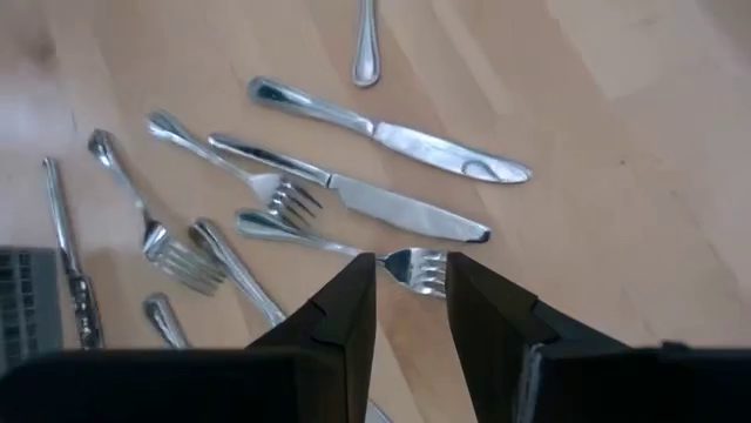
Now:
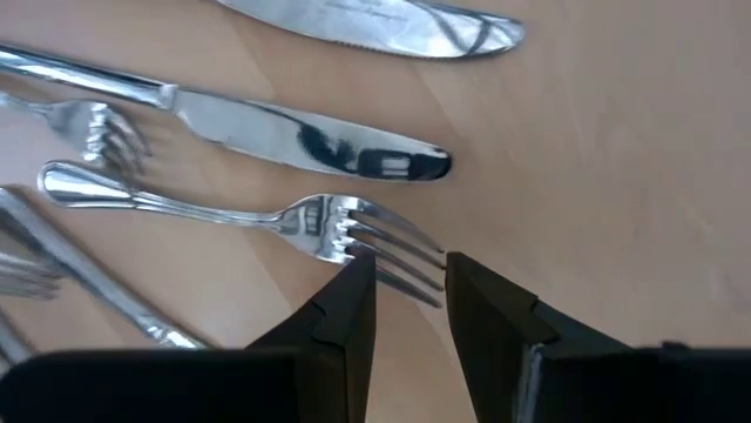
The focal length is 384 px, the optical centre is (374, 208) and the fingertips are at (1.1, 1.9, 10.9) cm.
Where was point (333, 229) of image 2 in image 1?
[418, 269]
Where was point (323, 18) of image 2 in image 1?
[427, 152]
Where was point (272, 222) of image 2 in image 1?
[381, 262]
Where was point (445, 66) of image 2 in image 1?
[490, 186]
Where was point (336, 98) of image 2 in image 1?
[427, 193]
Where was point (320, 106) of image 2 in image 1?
[419, 197]
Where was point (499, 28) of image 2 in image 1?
[519, 170]
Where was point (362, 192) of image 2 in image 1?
[436, 248]
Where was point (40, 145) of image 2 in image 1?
[240, 198]
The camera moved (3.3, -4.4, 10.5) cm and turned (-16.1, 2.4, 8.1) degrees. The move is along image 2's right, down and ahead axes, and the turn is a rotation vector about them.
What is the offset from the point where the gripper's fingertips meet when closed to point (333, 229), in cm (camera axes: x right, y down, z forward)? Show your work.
Match in image 1: (418, 269)
Lens distortion: small
Corrected for the turn = (418, 269) rotated by (16.1, -2.4, -8.1) degrees = (402, 155)
Shift in y = 155 - 229 = -74 px
Pixels from centre = 155 - 208 = -53 px
Depth = (focal length × move down - pixels from centre × move ahead) / shift = (384 × (-4.4) - (-53) × 10.5) / (-74) = (-1689.6 - (-556.5)) / (-74) = -1133.1 / (-74) = 15.3 cm
Right of the camera = (x - centre x) × depth / focal length = (333 - 374) × 15.3 / 384 = -1.6 cm
Down from the camera = (y - centre y) × depth / focal length = (229 - 208) × 15.3 / 384 = 0.8 cm
Offset = (right, down, depth) - fingertips = (-1.6, 0.8, 15.3) - (1.1, 1.9, 10.9) = (-2.7, -1.1, 4.4) cm
Between the fingers? no
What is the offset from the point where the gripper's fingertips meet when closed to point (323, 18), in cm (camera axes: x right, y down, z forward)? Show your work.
Match in image 1: (427, 152)
Lens distortion: small
Corrected for the turn = (427, 152) rotated by (16.1, -2.4, -8.1) degrees = (397, 28)
Shift in x = 397 - 323 = 74 px
Pixels from centre = 397 - 374 = 23 px
Depth = (focal length × move right - pixels from centre × move ahead) / shift = (384 × 3.3 - 23 × 10.5) / 74 = (1267.2 - 241.5) / 74 = 1025.7 / 74 = 13.9 cm
Right of the camera = (x - centre x) × depth / focal length = (323 - 374) × 13.9 / 384 = -1.8 cm
Down from the camera = (y - centre y) × depth / focal length = (18 - 208) × 13.9 / 384 = -6.9 cm
Offset = (right, down, depth) - fingertips = (-1.8, -6.9, 13.9) - (1.1, 1.9, 10.9) = (-2.9, -8.8, 3.0) cm
Between the fingers? no
